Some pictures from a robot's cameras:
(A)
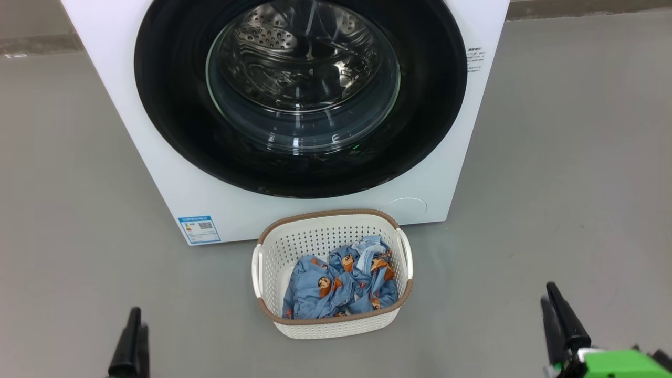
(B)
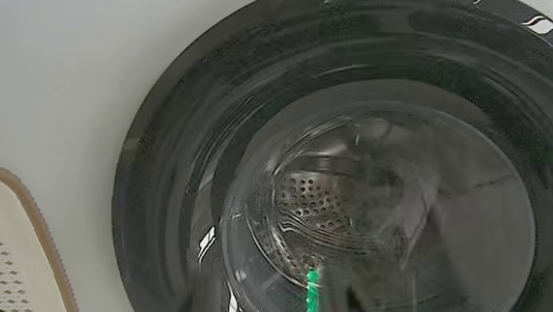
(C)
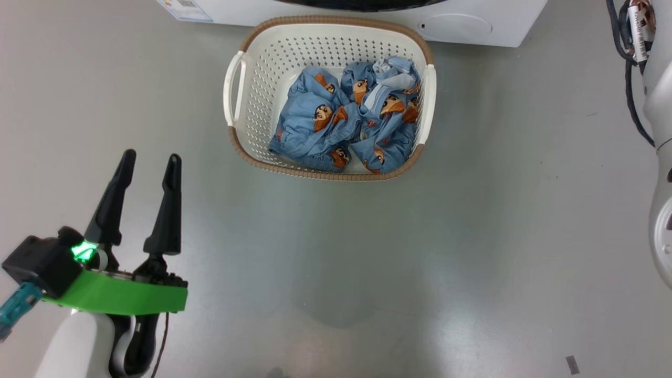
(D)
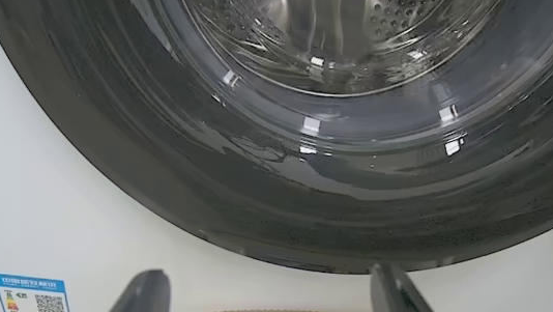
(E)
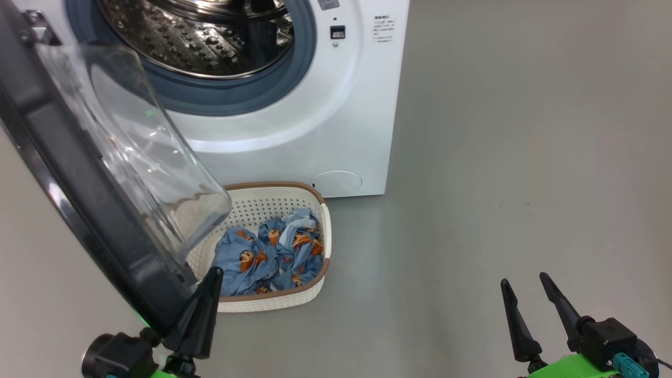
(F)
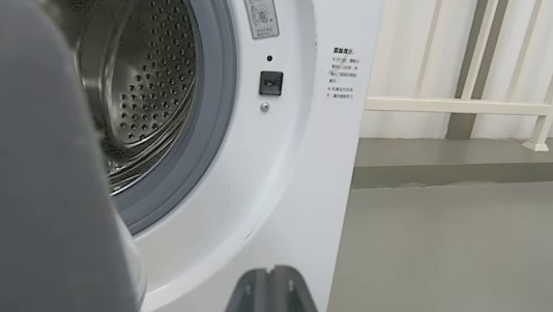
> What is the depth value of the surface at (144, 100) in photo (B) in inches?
16.0 inches
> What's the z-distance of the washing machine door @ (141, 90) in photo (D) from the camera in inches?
13.4 inches
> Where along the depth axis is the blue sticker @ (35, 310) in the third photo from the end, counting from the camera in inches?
18.7 inches
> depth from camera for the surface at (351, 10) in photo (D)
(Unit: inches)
14.9 inches
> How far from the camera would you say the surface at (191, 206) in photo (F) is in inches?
18.7 inches
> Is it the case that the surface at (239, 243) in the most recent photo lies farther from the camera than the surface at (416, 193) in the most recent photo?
no
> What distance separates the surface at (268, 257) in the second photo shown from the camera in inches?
20.8 inches
